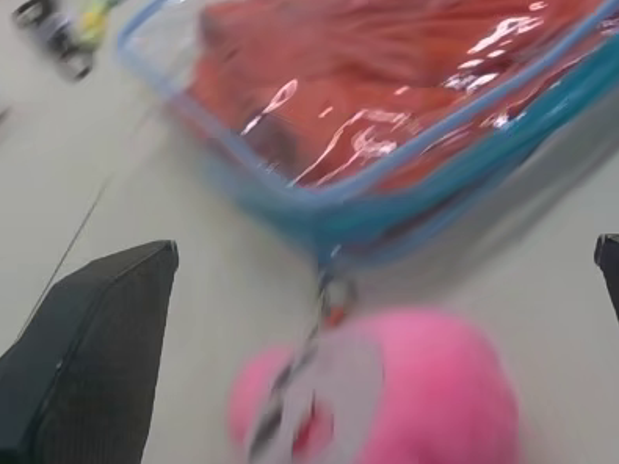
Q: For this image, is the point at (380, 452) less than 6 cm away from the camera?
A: no
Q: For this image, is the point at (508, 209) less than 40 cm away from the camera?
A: yes
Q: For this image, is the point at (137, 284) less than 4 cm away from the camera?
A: no
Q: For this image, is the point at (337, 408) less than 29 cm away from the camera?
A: yes
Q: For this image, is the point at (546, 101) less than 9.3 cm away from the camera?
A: no
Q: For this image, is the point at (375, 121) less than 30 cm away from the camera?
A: yes
